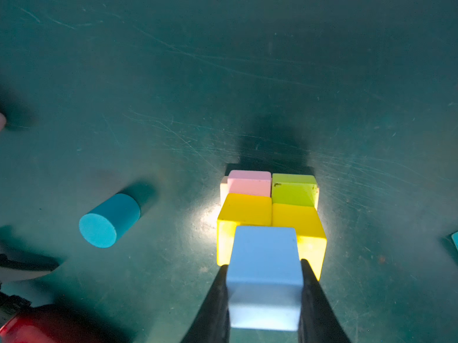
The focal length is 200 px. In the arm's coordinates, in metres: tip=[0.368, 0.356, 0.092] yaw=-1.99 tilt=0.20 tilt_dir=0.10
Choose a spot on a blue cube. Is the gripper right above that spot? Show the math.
Blue cube: at (264, 285)
Spot straight below the gripper: (254, 272)
Gap right in the picture ~ 0.005 m
Gap up in the picture ~ 0.013 m (measured parallel to the ground, though from here the point appears below the landing spot)
Picture right, in the arm's axes = (cos(yaw), sin(yaw)) = (cos(-1.99), sin(-1.99)) = (-0.407, -0.913)
Picture up, in the arm's axes = (-sin(yaw), cos(yaw)) = (0.913, -0.407)
Move = gap right * picture right + gap up * picture up = 0.005 * (-0.407, -0.913) + 0.013 * (0.913, -0.407) = (0.010, -0.010) m
Target = tip + move = (0.368, 0.356) + (0.010, -0.010) = (0.378, 0.346) m
Distance to move = sqrt(0.010**2 + (-0.010)**2) = 0.014 m
Lined up (within 0.02 m)? 0.014 < 0.02, so yes
